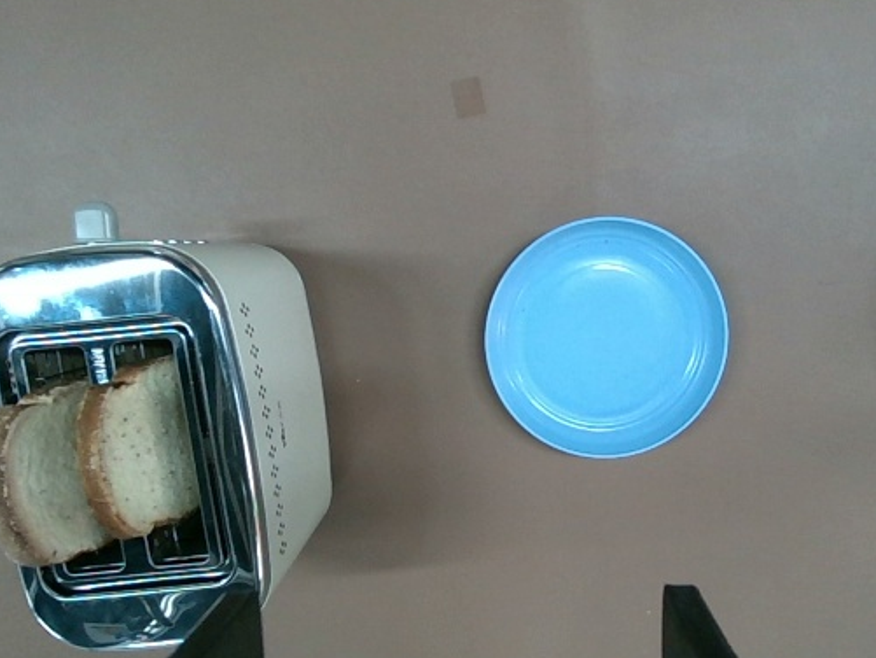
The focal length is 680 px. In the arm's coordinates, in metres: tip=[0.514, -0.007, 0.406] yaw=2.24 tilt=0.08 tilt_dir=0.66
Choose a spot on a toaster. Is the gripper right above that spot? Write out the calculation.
Toaster: at (102, 303)
Going straight down, the gripper lands at: (497, 342)
Gap right in the image ≈ -0.221 m
Gap up in the image ≈ 0.053 m
Image right, in the arm's axes = (cos(yaw), sin(yaw)) = (cos(2.24), sin(2.24)) = (-0.620, 0.784)
Image up, in the arm's axes = (-sin(yaw), cos(yaw)) = (-0.784, -0.620)
Move = gap right * image right + gap up * image up = -0.221 * (-0.620, 0.784) + 0.053 * (-0.784, -0.620) = (0.095, -0.206) m
Target = tip + move = (0.514, -0.007) + (0.095, -0.206) = (0.609, -0.213) m
Distance to move = sqrt(0.095^2 + (-0.206)^2) = 0.227 m
Lined up (within 0.02 m)? 0.227 >= 0.02, so no
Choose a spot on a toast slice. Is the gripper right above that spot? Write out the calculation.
Toast slice: at (132, 433)
Going straight down, the gripper lands at: (497, 342)
Gap right in the image ≈ -0.206 m
Gap up in the image ≈ -0.021 m
Image right, in the arm's axes = (cos(yaw), sin(yaw)) = (cos(2.24), sin(2.24)) = (-0.620, 0.784)
Image up, in the arm's axes = (-sin(yaw), cos(yaw)) = (-0.784, -0.620)
Move = gap right * image right + gap up * image up = -0.206 * (-0.620, 0.784) + (-0.021) * (-0.784, -0.620) = (0.144, -0.148) m
Target = tip + move = (0.514, -0.007) + (0.144, -0.148) = (0.658, -0.155) m
Distance to move = sqrt(0.144^2 + (-0.148)^2) = 0.206 m
Lined up (within 0.02 m)? 0.206 >= 0.02, so no
